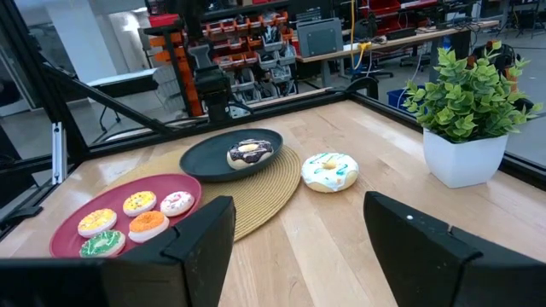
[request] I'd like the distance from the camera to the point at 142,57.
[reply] As far as I can tell, the point at 142,57 is 4.42 metres from the camera.
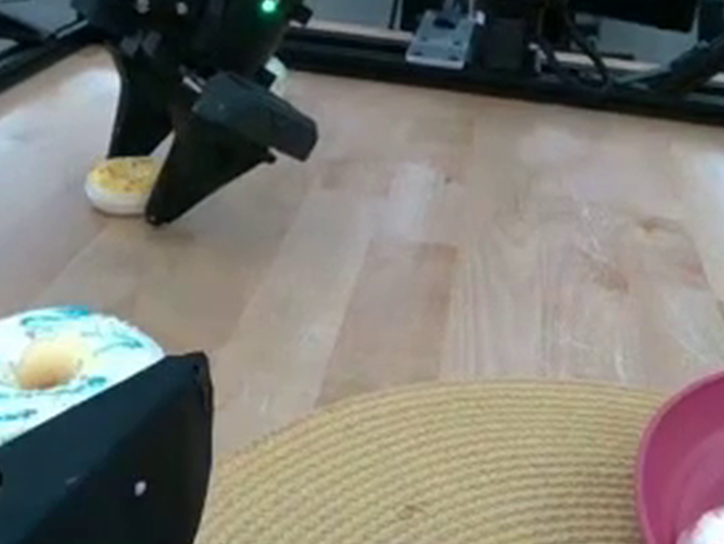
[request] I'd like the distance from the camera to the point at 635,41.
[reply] As far as I can tell, the point at 635,41 is 1.00 metres from the camera.
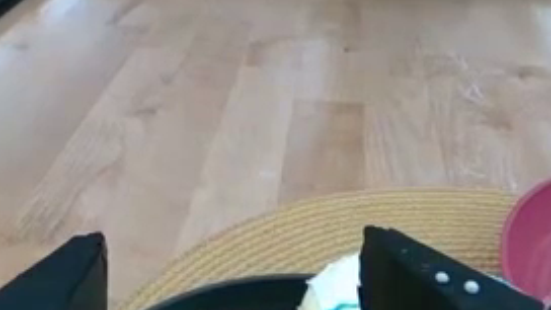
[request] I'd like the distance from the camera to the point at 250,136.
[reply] As far as I can tell, the point at 250,136 is 0.44 metres from the camera.
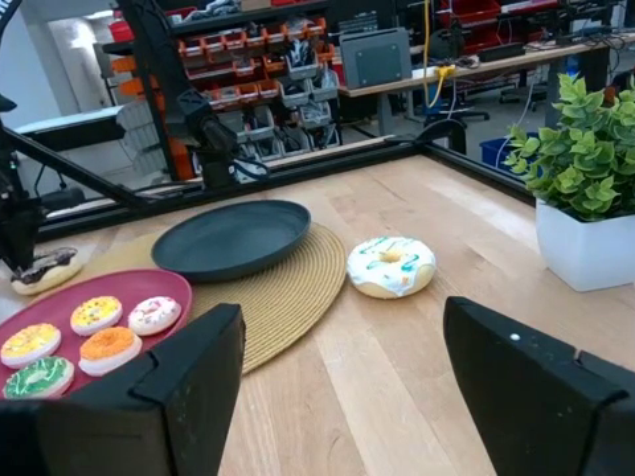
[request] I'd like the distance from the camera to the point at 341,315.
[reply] As far as I can tell, the point at 341,315 is 0.38 metres from the camera.
